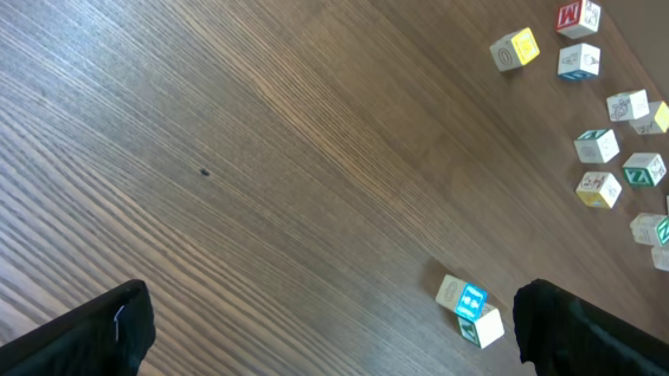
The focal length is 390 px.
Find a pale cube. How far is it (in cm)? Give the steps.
Position in the image: (598, 188)
Edges: (597, 207), (600, 173)
Size in pixels = √((600 − 597)² + (207 − 173)²) = 34 px
Actual size ≈ 4.0 cm
Depth = focal length × actual size / size in pixels = 390 × 4.0 / 34 = 45.9 cm
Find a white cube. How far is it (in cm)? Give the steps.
Position in the image: (628, 105)
Edges: (626, 92), (630, 120)
Size in pixels = √((630 − 626)² + (120 − 92)²) = 28 px
Actual size ≈ 3.5 cm
Depth = focal length × actual size / size in pixels = 390 × 3.5 / 28 = 48.8 cm
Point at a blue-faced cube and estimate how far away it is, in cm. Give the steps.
Position in the image: (580, 56)
Edges: (579, 44), (579, 79)
Size in pixels = 79 − 44 = 35 px
Actual size ≈ 3.9 cm
Depth = focal length × actual size / size in pixels = 390 × 3.9 / 35 = 43.5 cm
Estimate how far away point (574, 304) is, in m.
0.077
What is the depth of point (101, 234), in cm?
27.1
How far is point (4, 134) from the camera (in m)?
0.251
